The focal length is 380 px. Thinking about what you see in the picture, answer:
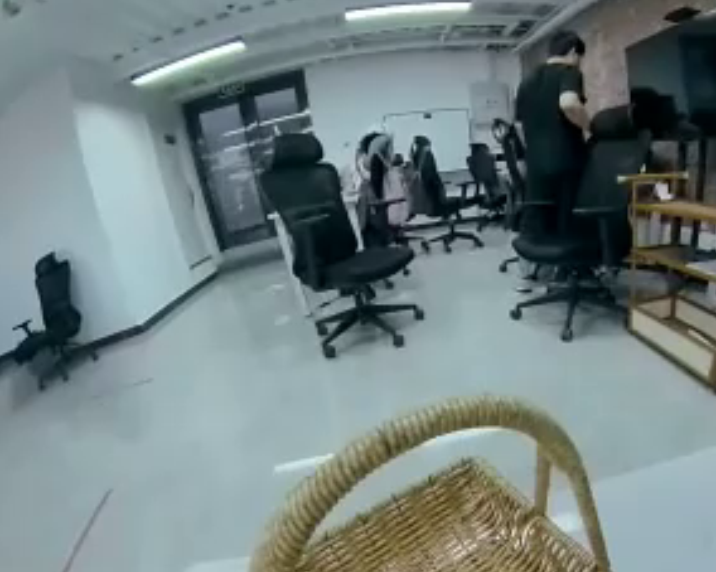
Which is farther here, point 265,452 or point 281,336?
point 281,336

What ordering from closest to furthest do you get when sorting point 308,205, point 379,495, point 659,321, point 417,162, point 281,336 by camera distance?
point 379,495 → point 659,321 → point 308,205 → point 281,336 → point 417,162

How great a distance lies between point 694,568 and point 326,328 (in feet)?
7.58

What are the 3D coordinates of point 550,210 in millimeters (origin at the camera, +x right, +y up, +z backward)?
(1089, 500, -2112)

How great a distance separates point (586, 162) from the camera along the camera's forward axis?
190.5cm

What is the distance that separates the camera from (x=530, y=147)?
209.2 centimetres

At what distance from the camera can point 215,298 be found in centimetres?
442.3

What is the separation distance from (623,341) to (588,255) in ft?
1.53

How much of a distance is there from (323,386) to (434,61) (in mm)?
4313

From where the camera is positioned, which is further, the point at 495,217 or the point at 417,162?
the point at 495,217

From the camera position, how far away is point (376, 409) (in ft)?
4.97

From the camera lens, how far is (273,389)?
1935mm

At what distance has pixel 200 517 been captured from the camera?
3.893ft

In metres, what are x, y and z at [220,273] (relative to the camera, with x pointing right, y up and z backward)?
(-1.933, 0.222, -5.710)

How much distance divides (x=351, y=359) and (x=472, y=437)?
3.120 ft

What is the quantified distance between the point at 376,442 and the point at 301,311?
3.02 meters

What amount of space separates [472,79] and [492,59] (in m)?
0.34

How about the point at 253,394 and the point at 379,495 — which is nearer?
the point at 379,495

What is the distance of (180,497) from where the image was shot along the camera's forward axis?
52.15 inches

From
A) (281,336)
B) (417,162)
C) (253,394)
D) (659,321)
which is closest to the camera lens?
(659,321)

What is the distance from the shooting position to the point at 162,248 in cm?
456.2

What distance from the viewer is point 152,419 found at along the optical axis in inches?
79.74

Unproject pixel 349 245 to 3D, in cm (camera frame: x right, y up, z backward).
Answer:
(-5.7, 24.9, -248.9)
